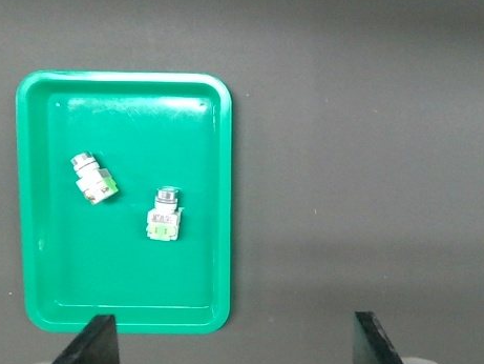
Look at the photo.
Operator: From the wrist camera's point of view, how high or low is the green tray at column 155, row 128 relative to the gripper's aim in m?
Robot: 0.105 m up
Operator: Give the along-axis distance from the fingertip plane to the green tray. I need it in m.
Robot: 0.374 m
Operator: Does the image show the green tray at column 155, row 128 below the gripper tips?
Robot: no
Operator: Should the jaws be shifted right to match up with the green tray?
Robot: no
